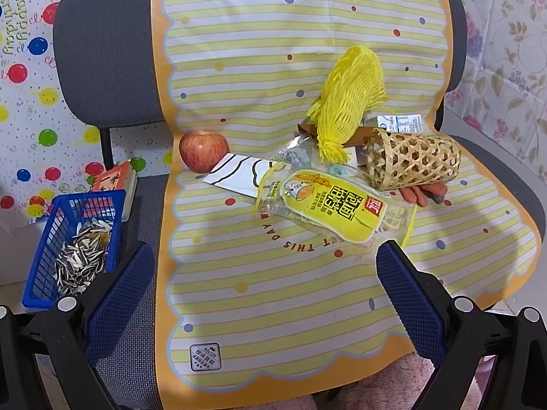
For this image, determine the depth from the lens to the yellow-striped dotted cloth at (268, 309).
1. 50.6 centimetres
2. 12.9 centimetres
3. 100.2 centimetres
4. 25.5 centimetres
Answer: 4
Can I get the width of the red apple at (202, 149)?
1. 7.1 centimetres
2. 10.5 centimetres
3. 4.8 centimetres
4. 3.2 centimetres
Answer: 1
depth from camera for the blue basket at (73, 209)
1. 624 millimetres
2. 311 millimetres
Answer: 2
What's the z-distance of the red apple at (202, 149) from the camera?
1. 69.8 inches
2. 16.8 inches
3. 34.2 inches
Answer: 2
